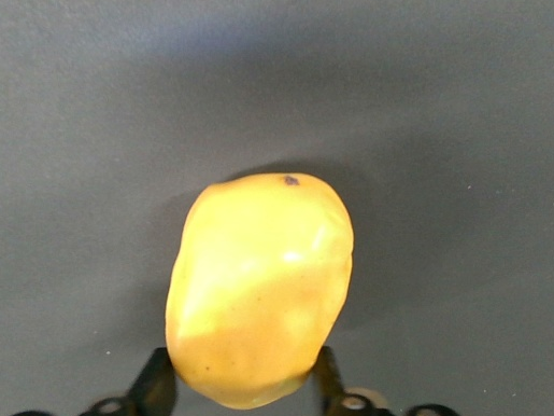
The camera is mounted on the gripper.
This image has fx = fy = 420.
Question: Which one is more in the foreground, the potato at pixel (261,289) or the spot at (136,245)? Use a full sentence.
Answer: From the camera's viewpoint, the closer of the potato at pixel (261,289) and the spot at (136,245) is the potato at pixel (261,289).

Question: In the actual world, the potato at pixel (261,289) is how far from the spot at (278,170), in m? Use a full sentence.
Answer: Measured point to point, the potato at pixel (261,289) and the spot at (278,170) are 0.049 metres apart.

Question: Is the spot at (543,153) in excess of 0.2 metres from the lens? Return a boolean.
Answer: false

Question: How far off is the spot at (522,315) from whoever took this picture, in m? Use a full sentence.
Answer: From where the picture was taken, the spot at (522,315) is about 0.199 metres away.

Question: Which one's nearer, the spot at (473,38) or the spot at (158,303)? Use a full sentence.
Answer: Checking the spot at (473,38) against the spot at (158,303), the one with less depth is the spot at (473,38).

Question: Any idea how far the spot at (522,315) is from the spot at (473,38), in m? Use a full sentence.
Answer: The distance from the spot at (522,315) to the spot at (473,38) is 0.132 metres.

